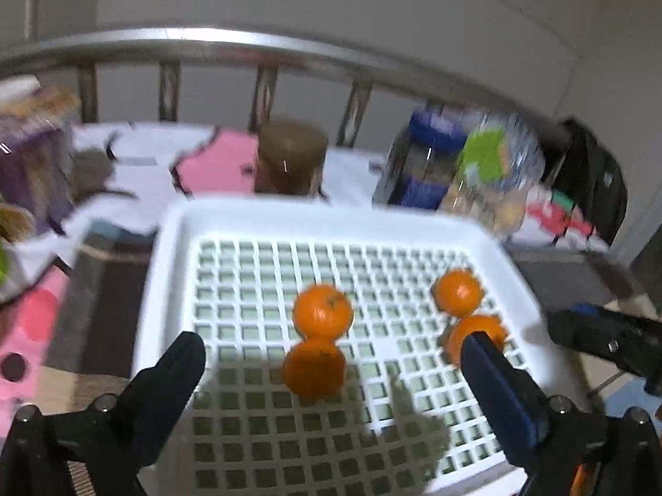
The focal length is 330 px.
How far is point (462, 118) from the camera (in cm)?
36.5
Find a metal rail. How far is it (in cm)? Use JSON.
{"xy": [231, 39], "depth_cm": 35.8}
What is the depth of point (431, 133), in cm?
29.1
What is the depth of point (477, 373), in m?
0.096
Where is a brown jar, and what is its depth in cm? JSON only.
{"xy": [291, 157], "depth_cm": 29.8}
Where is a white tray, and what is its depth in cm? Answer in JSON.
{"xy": [168, 238], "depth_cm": 21.1}
